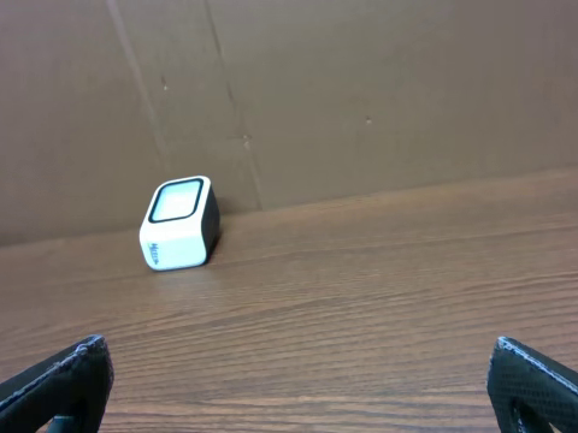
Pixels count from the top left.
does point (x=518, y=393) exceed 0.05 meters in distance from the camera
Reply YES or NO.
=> YES.
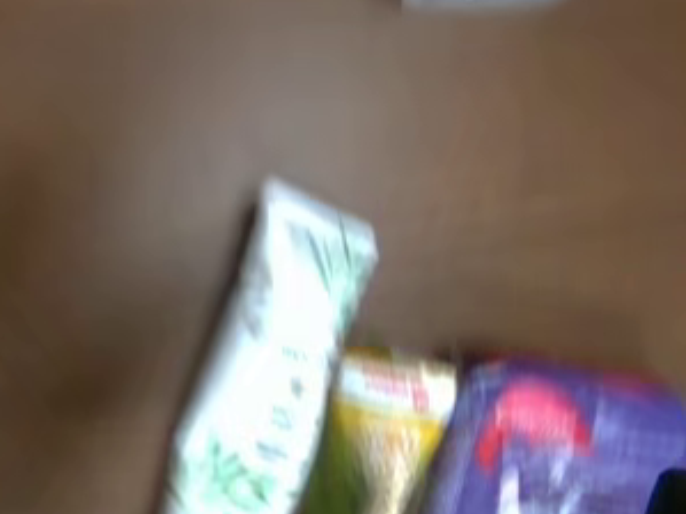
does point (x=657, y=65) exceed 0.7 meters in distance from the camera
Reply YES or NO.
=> NO.
